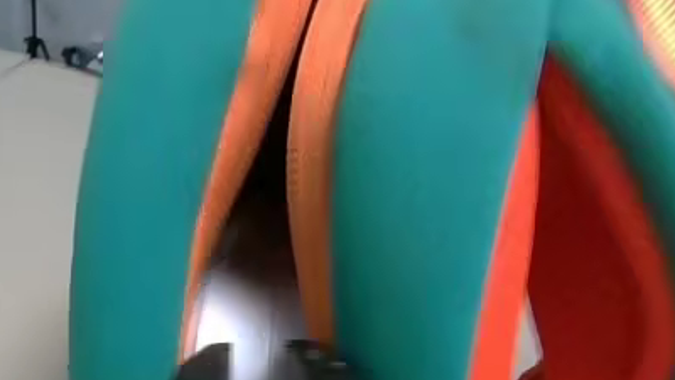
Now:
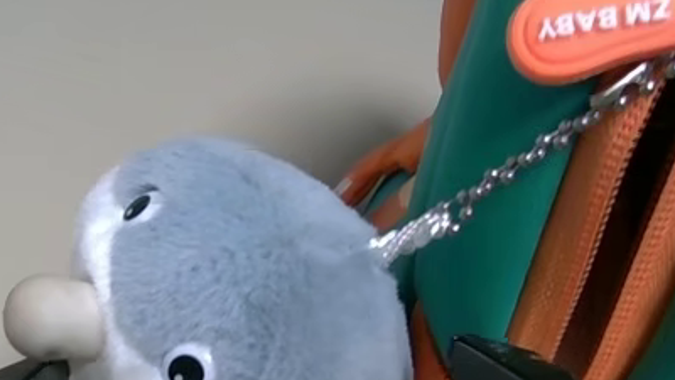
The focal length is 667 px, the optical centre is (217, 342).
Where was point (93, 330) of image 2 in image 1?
out of view
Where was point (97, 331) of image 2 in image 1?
out of view
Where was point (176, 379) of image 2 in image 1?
out of view
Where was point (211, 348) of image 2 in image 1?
out of view
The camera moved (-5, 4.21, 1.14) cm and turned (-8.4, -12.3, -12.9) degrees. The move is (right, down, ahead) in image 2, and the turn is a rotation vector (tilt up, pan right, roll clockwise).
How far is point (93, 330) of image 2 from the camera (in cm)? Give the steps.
Same point in image 1: out of view, so can't triangulate
Depth ≈ 11.4 cm
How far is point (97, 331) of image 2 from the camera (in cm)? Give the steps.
Same point in image 1: out of view, so can't triangulate
Depth ≈ 11.5 cm
